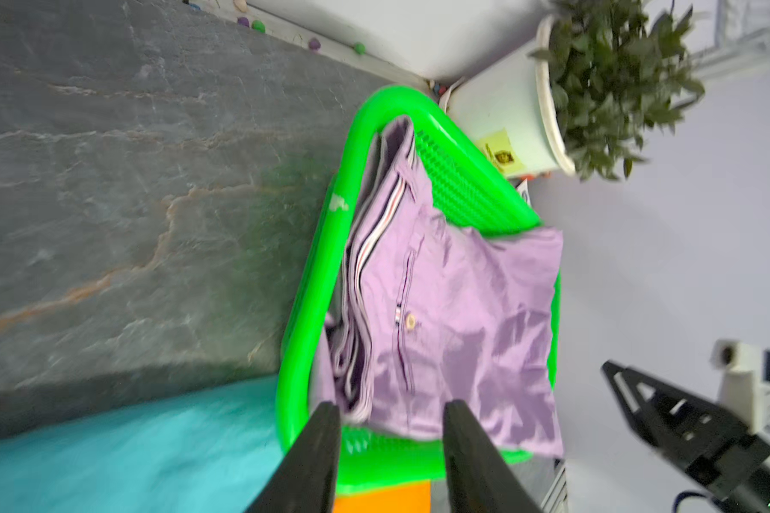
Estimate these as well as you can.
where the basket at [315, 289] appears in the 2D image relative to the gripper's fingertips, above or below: above
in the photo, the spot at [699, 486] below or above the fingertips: below
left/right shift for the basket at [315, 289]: left: 3.8 centimeters
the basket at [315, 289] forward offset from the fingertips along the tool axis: 7.4 centimeters
